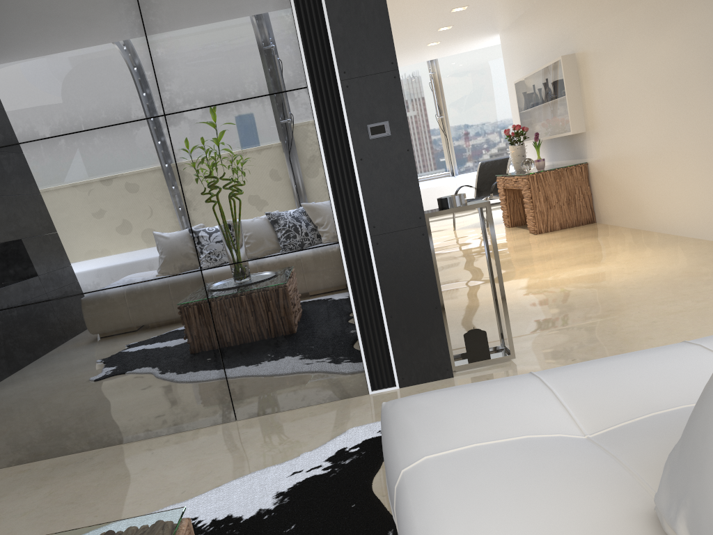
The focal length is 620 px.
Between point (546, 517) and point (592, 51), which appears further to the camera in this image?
point (592, 51)

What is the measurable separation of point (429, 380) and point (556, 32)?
603 cm

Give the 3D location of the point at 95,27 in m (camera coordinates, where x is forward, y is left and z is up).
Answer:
(2.93, 1.24, 1.14)

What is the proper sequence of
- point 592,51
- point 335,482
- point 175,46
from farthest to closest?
1. point 592,51
2. point 175,46
3. point 335,482

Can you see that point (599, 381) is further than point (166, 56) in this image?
No

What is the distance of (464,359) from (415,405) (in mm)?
1645

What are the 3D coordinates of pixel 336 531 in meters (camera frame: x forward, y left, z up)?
(2.01, 0.06, -0.86)

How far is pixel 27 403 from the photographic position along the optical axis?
3.17m

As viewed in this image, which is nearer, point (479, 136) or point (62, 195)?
point (62, 195)

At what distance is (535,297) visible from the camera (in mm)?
4562

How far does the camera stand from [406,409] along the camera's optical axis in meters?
1.70

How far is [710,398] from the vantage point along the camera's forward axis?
0.82 metres

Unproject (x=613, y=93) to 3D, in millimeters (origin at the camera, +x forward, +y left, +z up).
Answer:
(6523, -2718, 1835)

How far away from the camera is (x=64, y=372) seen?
10.4ft

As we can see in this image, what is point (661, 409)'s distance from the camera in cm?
142

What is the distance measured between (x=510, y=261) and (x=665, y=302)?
2414mm

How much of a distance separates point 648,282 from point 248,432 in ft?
9.84

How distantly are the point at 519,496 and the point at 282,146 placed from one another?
2.25 metres

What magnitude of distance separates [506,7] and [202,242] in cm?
659

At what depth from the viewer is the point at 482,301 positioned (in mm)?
3244

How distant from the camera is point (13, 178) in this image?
3.01 m

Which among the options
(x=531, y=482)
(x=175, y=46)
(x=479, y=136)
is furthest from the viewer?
(x=479, y=136)

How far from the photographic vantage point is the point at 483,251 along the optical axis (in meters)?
3.21
